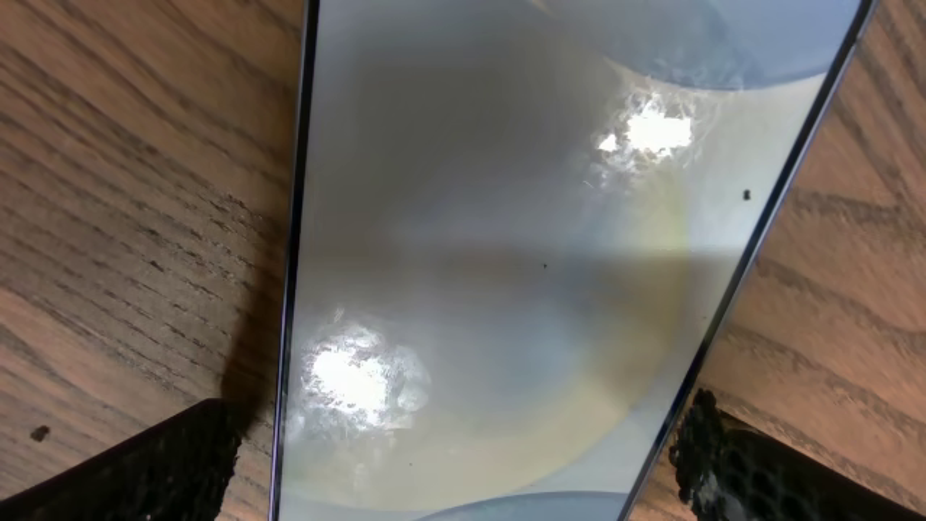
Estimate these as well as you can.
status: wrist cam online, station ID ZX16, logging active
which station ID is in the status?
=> The station ID is ZX16.
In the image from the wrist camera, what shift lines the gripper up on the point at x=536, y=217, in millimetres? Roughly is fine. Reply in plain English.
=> It needs 13 millimeters right and 43 millimeters up.
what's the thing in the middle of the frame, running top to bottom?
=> It's a flat, glossy, pale grey slab with thin dark edges.
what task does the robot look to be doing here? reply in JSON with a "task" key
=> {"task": "lining up to grasp or release a flat glossy object on a wooden surface"}
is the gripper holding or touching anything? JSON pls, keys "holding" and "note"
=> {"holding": "unclear", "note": "fingertips are on either side of a flat glossy object, but a firm grip isn't visible"}
